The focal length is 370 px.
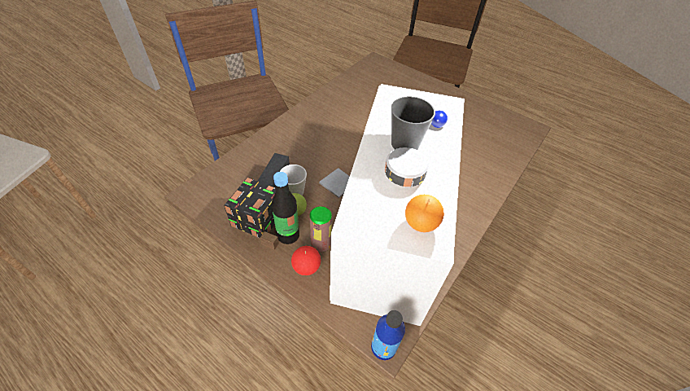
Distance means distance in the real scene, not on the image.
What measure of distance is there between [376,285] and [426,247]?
0.531 ft

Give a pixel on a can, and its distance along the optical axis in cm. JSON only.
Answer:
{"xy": [406, 167], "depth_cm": 73.0}

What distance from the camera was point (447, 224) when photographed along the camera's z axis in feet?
2.26

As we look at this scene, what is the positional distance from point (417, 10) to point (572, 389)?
2146 millimetres

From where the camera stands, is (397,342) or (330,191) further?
(330,191)

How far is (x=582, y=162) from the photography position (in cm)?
240.1

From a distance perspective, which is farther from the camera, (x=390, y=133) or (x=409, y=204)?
(x=390, y=133)

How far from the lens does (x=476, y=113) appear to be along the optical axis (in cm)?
137.2

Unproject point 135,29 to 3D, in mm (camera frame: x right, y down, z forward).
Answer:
(-1333, -1053, 2367)

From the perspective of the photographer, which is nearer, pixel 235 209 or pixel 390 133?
pixel 390 133

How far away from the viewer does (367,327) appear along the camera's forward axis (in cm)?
85.0

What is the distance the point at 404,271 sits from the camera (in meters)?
0.69

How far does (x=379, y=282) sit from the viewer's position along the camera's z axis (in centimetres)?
74.7

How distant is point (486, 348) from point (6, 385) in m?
1.96

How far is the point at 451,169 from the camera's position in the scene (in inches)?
30.76

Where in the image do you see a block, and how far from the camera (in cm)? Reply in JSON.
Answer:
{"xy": [269, 240], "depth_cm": 94.7}

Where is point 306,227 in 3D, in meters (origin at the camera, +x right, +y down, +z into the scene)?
(-0.106, 0.088, 1.018)

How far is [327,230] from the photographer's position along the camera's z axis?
0.90m

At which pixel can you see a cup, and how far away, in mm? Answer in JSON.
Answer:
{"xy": [295, 177], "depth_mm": 1090}

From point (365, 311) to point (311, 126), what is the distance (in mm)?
678
